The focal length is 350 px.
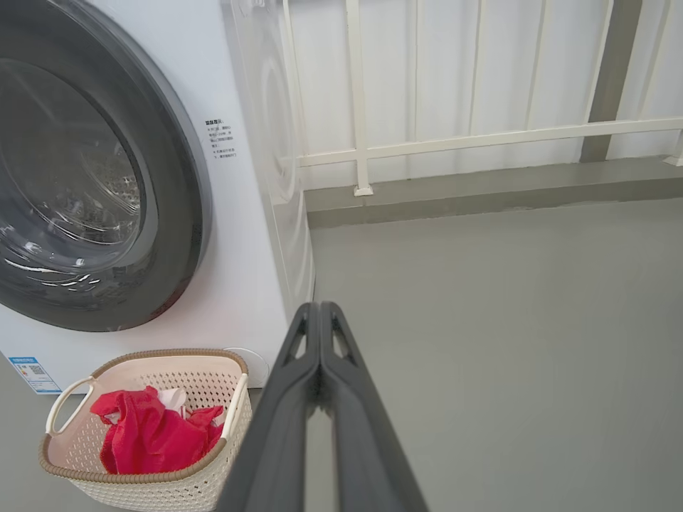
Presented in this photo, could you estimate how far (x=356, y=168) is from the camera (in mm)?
1472

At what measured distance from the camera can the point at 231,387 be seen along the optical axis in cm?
60.4

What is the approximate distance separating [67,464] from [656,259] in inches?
53.79

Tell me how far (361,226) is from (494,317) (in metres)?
0.67

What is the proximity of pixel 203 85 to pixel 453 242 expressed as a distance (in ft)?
3.10

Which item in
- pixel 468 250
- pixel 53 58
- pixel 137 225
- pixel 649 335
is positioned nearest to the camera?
pixel 53 58

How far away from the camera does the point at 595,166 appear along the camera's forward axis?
144.6 centimetres

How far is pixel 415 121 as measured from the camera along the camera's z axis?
52.87 inches

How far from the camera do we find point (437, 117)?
1369 mm

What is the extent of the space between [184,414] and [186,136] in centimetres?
43.6

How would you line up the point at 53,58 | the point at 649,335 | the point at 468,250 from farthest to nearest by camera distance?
the point at 468,250, the point at 649,335, the point at 53,58

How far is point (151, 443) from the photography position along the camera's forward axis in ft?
1.47

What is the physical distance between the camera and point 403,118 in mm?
1369

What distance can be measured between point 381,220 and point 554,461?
0.97 meters

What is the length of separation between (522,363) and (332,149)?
40.78 inches

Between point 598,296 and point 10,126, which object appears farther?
point 598,296

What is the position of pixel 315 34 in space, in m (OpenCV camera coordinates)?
(-0.093, -0.760, 1.250)

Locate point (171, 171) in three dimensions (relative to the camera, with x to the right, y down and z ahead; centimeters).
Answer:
(-20.5, -10.2, 41.1)

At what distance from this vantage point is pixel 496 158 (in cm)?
149.8

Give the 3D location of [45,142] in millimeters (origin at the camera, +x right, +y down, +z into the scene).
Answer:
(-425, -165, 469)

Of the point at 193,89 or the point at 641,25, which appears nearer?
the point at 193,89

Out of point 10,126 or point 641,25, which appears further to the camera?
point 641,25

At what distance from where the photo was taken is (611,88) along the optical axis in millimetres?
1334
